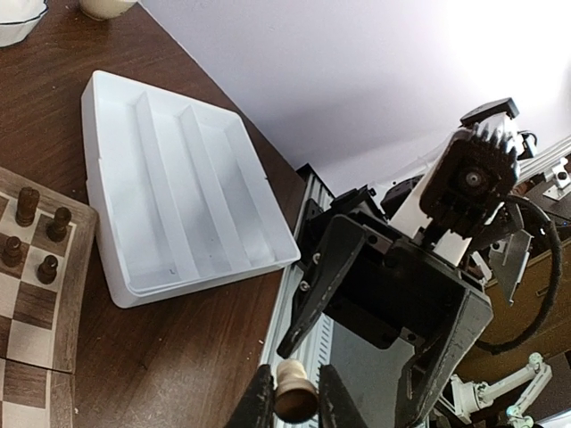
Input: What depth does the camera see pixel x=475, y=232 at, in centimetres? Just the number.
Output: 13.3
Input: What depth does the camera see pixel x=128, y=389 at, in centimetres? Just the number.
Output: 19.8
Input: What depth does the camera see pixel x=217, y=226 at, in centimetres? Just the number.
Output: 37.6
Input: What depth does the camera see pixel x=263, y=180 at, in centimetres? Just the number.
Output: 46.1
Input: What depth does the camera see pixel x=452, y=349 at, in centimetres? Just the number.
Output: 11.4
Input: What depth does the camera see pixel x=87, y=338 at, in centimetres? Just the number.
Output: 19.3
